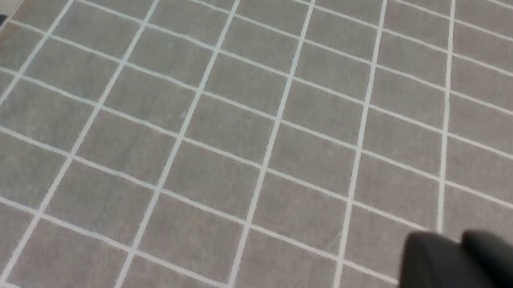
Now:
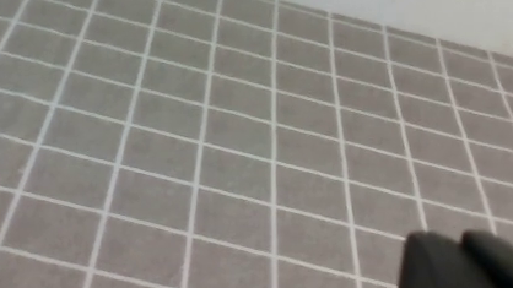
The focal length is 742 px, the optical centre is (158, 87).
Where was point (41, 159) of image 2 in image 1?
[202, 106]
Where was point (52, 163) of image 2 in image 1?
[213, 111]
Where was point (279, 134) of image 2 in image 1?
[452, 102]
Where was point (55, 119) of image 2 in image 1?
[217, 65]
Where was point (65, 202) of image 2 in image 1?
[225, 152]
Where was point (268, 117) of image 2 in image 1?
[441, 82]
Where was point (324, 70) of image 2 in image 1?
[508, 35]
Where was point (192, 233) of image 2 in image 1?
[352, 199]
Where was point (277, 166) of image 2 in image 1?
[449, 137]
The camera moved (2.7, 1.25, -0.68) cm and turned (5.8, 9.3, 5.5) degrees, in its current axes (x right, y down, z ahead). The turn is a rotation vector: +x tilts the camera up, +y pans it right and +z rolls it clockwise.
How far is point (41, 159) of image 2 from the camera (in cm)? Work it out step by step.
Same point in image 1: (202, 106)
Lens distortion: small
Without the rotation = (202, 106) rotated by (-5.8, -9.3, -5.5) degrees = (86, 183)
Shift in x = 86 − 41 = 45 px
Pixels from centre = 86 − 158 = -72 px
Depth = (focal length × move right − pixels from centre × move ahead) / shift = (742 × 2.7 − (-72) × (-0.68)) / 45 = (2003.4 − 48.96) / 45 = 1954.44 / 45 = 43.4 cm
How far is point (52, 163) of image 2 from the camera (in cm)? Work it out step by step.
Same point in image 1: (213, 111)
Lens distortion: small
Without the rotation = (213, 111) rotated by (-5.8, -9.3, -5.5) degrees = (98, 187)
Shift in x = 98 − 52 = 46 px
Pixels from centre = 98 − 158 = -60 px
Depth = (focal length × move right − pixels from centre × move ahead) / shift = (742 × 2.7 − (-60) × (-0.68)) / 46 = (2003.4 − 40.8) / 46 = 1962.6 / 46 = 42.7 cm
